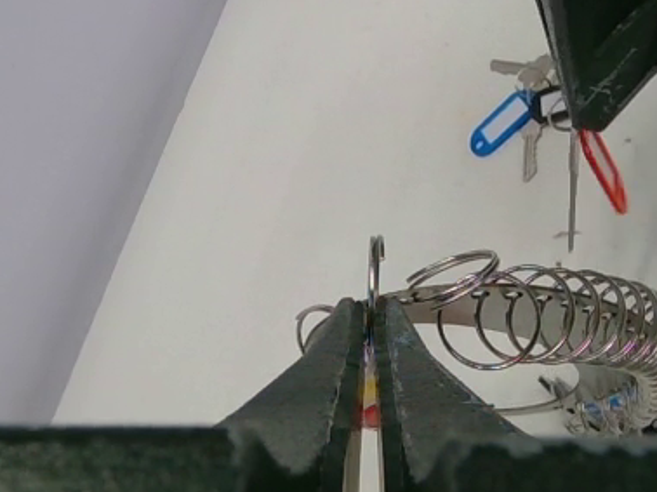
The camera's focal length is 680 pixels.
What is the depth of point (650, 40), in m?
0.21
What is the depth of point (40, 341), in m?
0.64
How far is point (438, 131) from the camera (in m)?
0.44
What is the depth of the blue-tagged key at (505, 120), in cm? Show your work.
Real size ≈ 4.5 cm
Endpoints: (473, 151), (530, 98)
Apparent size = √((530 - 473)² + (151 - 98)²) = 78 px
Distance from the camera = focal length · real size / apparent size = 680 · 4.5 / 78 = 39.2 cm
